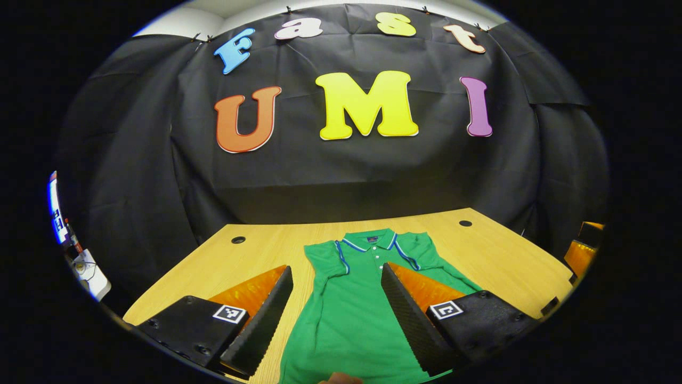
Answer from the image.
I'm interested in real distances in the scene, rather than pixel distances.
* **dist the spot at pixel 413,152 to the spot at pixel 367,305:** 20.0 in
* **more distant of the spot at pixel 398,138 / the spot at pixel 367,305:** the spot at pixel 398,138
* **the spot at pixel 200,137 range from camera:** 19.1 in
